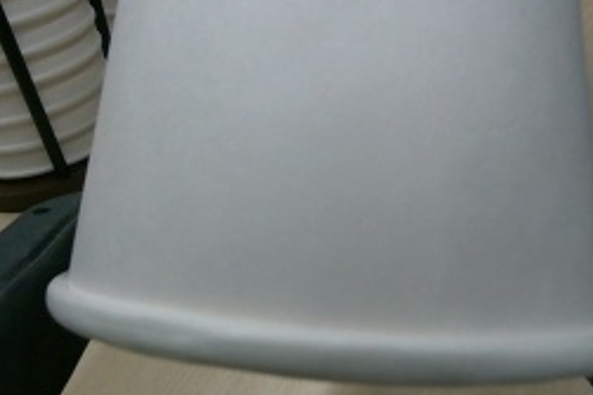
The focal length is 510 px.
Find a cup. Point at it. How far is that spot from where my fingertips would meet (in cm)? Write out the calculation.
Where the fingertips would meet: at (320, 206), depth ≈ 11.2 cm
Cup: at (341, 131), depth ≈ 5.3 cm
Ahead = object depth − fingertip depth = 5.3 − 11.2 = -5.9 cm
Right of the fingertips ≈ -0.3 cm
Down from the fingertips ≈ -1.1 cm
Total distance = √(ahead² + right² + down²) = √((-5.9)² + (-0.3)² + (-1.1)²) = 6.0 cm
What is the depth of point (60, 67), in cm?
23.9
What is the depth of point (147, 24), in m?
0.062
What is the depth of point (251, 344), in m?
0.051
